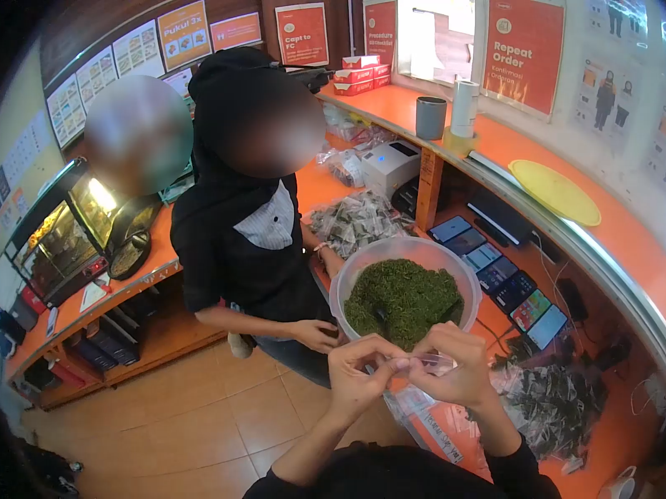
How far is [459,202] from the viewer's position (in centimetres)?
84.2

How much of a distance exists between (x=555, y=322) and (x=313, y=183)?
54.92 inches

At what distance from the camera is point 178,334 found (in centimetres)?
147.1

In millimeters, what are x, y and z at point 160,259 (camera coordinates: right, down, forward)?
(-865, 41, 1068)

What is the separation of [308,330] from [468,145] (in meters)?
0.61

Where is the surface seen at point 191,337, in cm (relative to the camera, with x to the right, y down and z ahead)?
(-98.8, 58.2, 148.9)

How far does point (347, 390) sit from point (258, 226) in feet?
1.22

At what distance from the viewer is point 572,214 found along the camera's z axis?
332mm

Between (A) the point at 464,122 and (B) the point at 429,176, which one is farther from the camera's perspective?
(B) the point at 429,176

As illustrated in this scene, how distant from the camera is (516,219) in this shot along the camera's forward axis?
0.74 m

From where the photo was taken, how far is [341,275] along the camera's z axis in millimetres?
462

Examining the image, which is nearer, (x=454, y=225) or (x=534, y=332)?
(x=534, y=332)

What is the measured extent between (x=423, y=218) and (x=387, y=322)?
17.53 inches

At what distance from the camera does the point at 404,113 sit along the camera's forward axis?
1190 millimetres

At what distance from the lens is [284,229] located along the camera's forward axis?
57.0 cm

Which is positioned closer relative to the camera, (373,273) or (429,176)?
(373,273)

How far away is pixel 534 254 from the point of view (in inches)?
26.40

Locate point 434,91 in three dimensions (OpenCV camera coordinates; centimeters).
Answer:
(47.7, -79.8, 102.5)

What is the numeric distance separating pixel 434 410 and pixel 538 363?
291 mm

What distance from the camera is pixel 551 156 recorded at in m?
1.11

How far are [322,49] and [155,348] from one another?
2.36m
